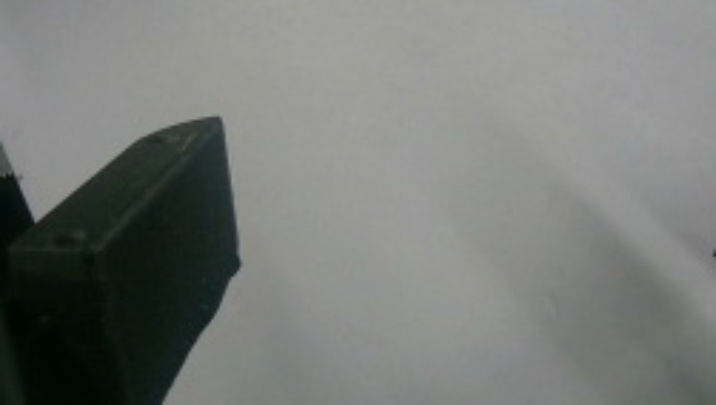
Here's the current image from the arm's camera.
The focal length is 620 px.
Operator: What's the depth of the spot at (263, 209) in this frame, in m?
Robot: approximately 0.180 m
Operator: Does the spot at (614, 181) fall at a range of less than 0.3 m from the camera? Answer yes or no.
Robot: yes
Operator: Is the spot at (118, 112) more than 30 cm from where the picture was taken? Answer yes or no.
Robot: no
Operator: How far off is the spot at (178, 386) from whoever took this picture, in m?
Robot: approximately 0.169 m
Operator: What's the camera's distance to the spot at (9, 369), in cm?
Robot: approximately 6.3 cm
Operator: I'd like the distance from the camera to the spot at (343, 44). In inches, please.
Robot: approximately 7.6 in
